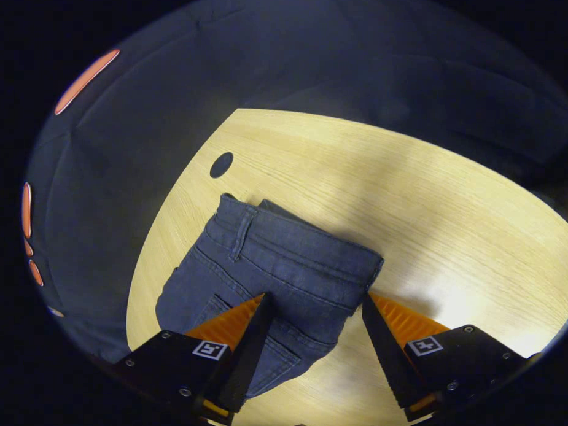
How much distance lies between the surface at column 371, row 236 and the desk @ column 407, row 194, point to point? A rough figure will do.
about 6cm
For this image, determine the depth of the desk @ column 407, row 194. A rough figure will do.
about 16cm
What is the depth value of the surface at column 331, row 159? A rough figure will do.
about 22cm
